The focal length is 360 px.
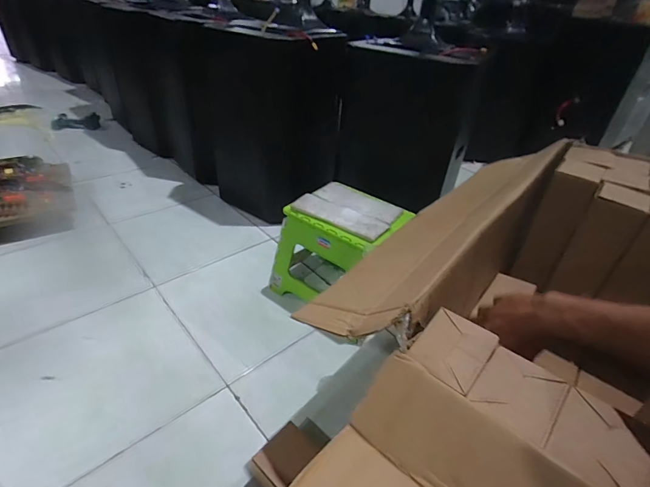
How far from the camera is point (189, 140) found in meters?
1.413

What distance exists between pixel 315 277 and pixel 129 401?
54.9 centimetres

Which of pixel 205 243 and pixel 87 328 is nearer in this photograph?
pixel 87 328

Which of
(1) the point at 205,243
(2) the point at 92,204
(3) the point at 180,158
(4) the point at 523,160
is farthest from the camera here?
(3) the point at 180,158

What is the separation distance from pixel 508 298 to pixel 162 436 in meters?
0.669

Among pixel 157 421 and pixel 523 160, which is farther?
pixel 523 160

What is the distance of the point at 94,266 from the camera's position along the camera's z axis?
1032mm

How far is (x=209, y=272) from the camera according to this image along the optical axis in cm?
104.8

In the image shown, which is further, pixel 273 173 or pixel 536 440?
pixel 273 173

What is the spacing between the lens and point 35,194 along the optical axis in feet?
3.746

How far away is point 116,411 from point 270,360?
0.318 m

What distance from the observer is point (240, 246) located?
115.8 centimetres

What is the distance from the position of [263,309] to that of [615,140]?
2403 millimetres

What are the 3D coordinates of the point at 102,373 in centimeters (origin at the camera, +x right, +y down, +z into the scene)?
(-48.9, 28.6, 80.0)

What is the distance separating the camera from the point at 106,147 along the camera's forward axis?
1691 millimetres

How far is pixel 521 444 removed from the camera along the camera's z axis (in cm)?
32.6

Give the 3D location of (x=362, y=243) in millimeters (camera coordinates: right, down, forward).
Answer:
(82, -1, 789)

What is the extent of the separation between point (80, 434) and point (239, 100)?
98.8 centimetres

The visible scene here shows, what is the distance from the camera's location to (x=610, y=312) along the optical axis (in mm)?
382

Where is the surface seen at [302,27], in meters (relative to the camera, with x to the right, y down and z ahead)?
(-0.069, -0.651, 1.095)

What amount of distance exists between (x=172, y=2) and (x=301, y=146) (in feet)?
3.025

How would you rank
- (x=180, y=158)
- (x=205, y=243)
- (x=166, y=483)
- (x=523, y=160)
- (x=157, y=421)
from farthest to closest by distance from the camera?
(x=180, y=158) > (x=205, y=243) > (x=523, y=160) > (x=157, y=421) > (x=166, y=483)

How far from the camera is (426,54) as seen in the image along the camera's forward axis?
97.3 centimetres
